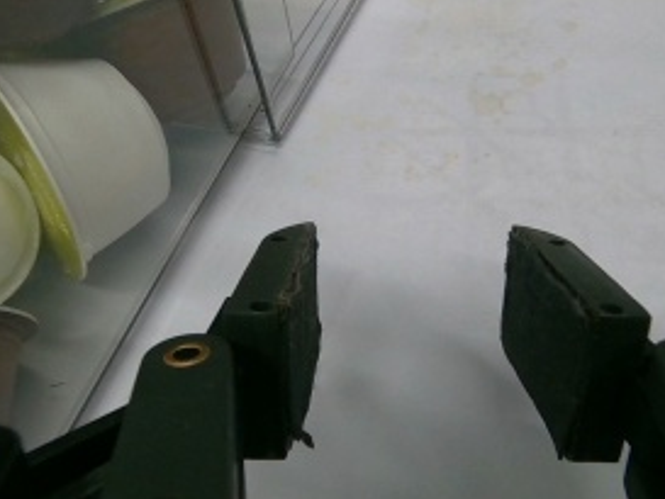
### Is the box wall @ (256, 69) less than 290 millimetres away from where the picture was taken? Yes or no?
yes

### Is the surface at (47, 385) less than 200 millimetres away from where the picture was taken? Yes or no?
yes

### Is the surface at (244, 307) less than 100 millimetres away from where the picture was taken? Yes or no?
yes

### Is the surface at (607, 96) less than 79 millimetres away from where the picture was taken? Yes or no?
no

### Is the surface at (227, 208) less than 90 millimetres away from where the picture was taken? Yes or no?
no

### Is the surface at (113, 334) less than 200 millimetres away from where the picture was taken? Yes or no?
yes

